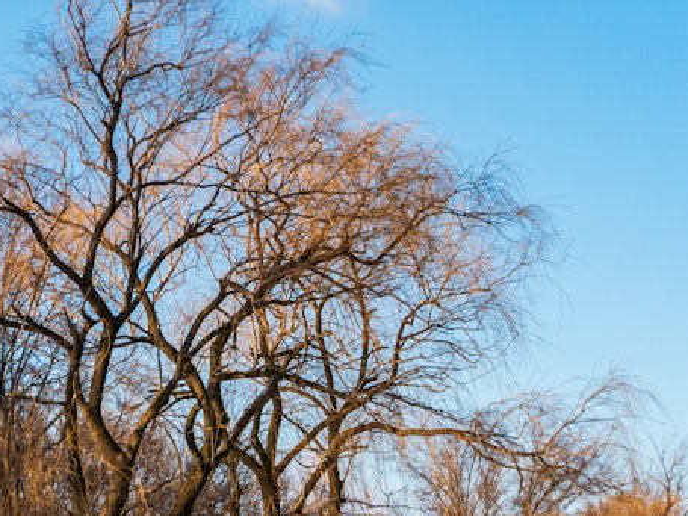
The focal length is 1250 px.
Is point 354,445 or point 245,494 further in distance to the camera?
point 245,494

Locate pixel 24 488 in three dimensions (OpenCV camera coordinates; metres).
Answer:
(-3.11, 2.25, 12.00)

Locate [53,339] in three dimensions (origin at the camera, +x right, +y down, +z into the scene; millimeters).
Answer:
(-2776, 781, 11800)

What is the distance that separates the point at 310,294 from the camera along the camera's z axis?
11.8m

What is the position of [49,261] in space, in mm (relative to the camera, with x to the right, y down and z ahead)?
(-2868, 28, 12009)

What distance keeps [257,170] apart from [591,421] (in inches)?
165

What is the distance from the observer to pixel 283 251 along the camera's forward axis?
38.3ft

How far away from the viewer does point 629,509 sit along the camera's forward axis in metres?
12.4

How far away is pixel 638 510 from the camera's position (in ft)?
40.7

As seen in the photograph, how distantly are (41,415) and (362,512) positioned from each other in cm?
340

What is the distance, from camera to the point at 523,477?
463 inches

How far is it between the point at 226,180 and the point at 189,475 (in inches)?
110

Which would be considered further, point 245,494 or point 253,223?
point 245,494

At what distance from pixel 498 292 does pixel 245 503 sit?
4.01 metres

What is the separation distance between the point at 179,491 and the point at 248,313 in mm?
1823

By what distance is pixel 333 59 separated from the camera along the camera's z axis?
12.5 metres

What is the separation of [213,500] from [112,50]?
5503 millimetres

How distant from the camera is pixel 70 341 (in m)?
12.0

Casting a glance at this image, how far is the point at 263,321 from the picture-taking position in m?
12.5

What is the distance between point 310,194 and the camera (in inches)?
459
